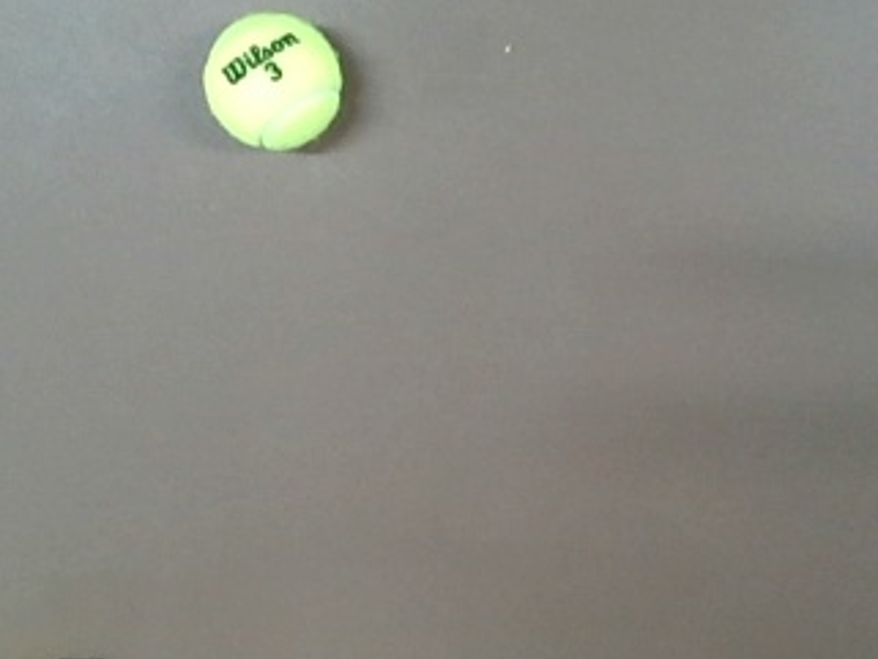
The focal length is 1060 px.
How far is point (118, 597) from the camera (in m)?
0.634
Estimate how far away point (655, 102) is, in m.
0.581
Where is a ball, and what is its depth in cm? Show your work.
Location: (272, 77)
Edge pixels: (203, 80), (340, 80)
Size in pixels = 340 − 203 = 137 px
Actual size ≈ 6.8 cm
Depth = focal length × actual size / size in pixels = 1060 × 6.8 / 137 = 52.6 cm
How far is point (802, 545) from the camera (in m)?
0.630
